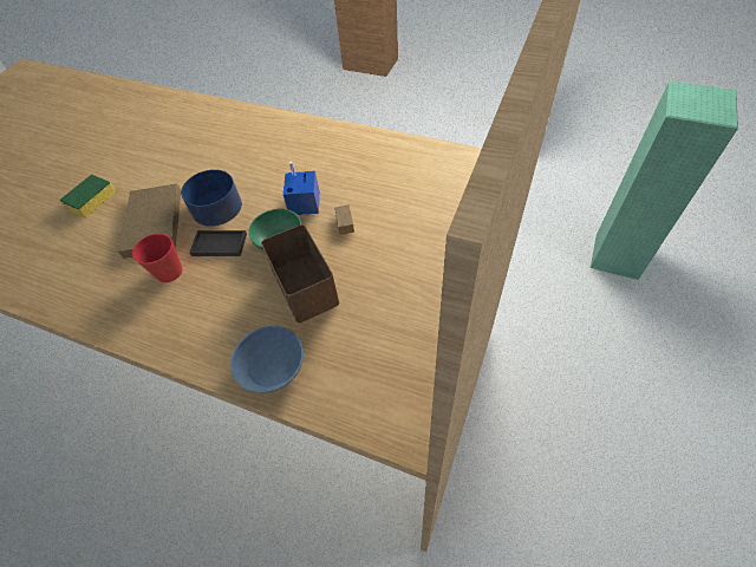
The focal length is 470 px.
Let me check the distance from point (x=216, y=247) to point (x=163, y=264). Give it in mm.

129

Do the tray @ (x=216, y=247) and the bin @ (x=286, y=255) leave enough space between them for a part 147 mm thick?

No

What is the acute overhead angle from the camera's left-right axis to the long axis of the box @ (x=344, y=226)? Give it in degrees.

80

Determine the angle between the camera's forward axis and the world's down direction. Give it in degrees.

36

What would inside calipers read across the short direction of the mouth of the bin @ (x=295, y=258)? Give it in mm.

90

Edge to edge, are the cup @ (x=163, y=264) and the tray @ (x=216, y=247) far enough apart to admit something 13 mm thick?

Yes

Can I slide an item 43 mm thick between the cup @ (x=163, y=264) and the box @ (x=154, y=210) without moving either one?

No

